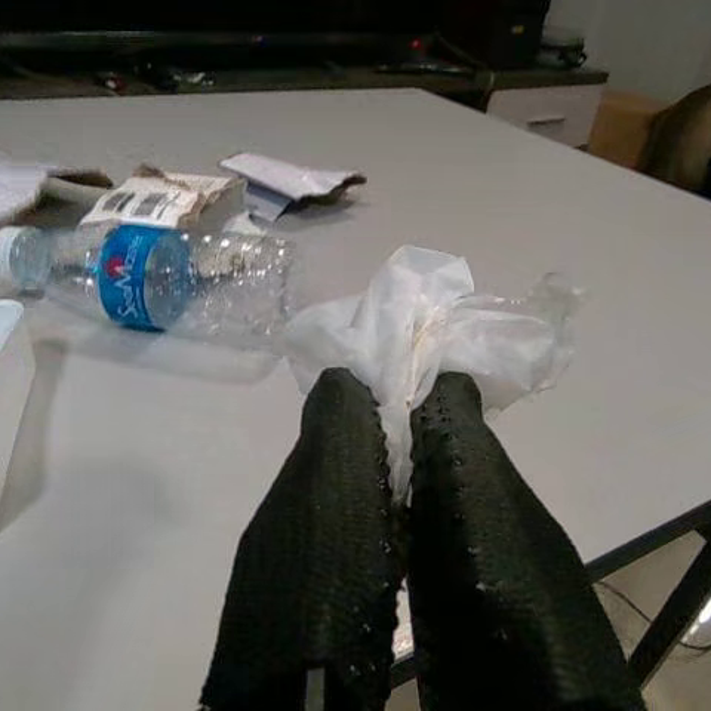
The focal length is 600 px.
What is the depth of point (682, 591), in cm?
56.5
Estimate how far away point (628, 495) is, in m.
0.234
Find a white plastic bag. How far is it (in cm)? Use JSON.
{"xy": [421, 325], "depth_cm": 9.5}
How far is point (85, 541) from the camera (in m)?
0.199
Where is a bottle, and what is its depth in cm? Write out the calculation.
Position in the image: (214, 288)
Opposite edges: (136, 327), (145, 227)
Size in pixels = √((145 - 136)² + (327 - 227)²) = 100 px
Physical size ≈ 4.9 cm
Distance = focal length × physical size / size in pixels = 600 × 4.9 / 100 = 29.4 cm
